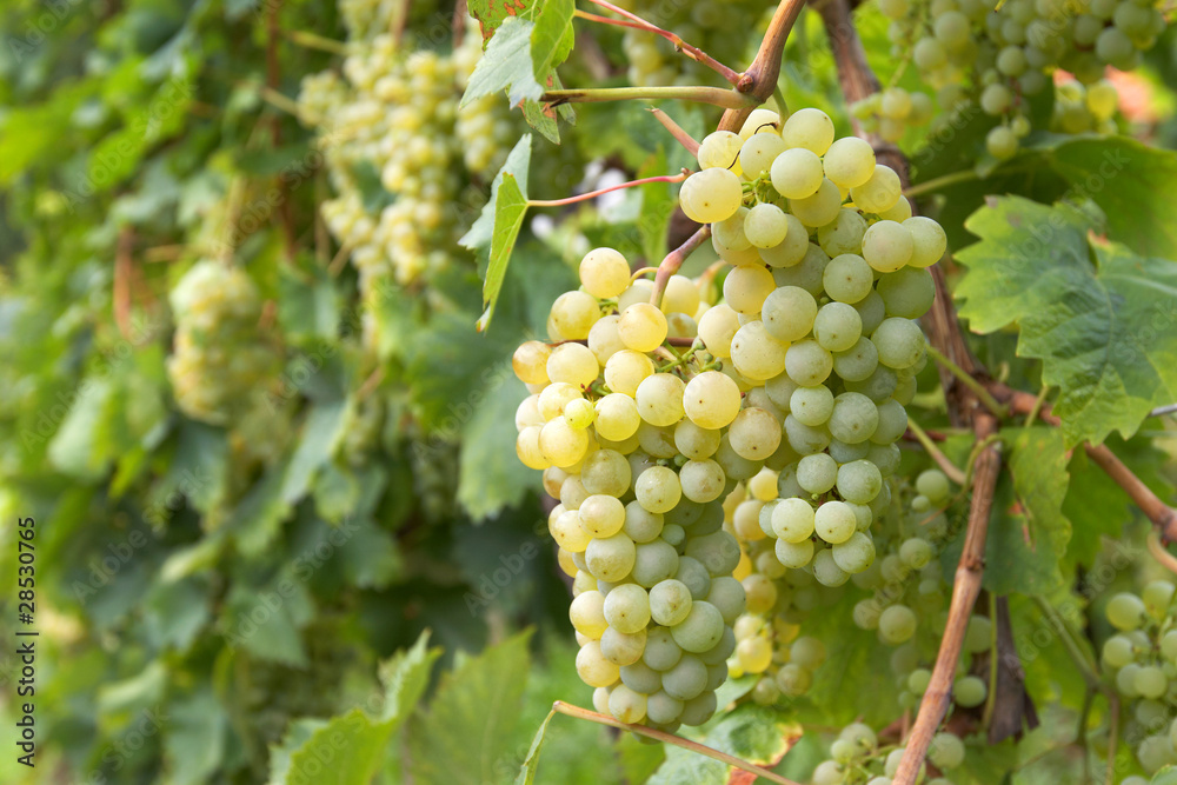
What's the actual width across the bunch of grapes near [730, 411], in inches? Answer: I'd put it at 4.2 inches.
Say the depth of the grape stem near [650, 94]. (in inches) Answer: I'd say 12.9 inches.
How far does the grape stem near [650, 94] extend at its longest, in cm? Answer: close to 5.8 centimetres
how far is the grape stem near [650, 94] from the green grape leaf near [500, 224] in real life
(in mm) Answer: roughly 58 millimetres
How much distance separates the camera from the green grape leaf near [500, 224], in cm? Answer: 34.7 centimetres from the camera.
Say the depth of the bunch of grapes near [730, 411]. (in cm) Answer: Roughly 31.4 centimetres.
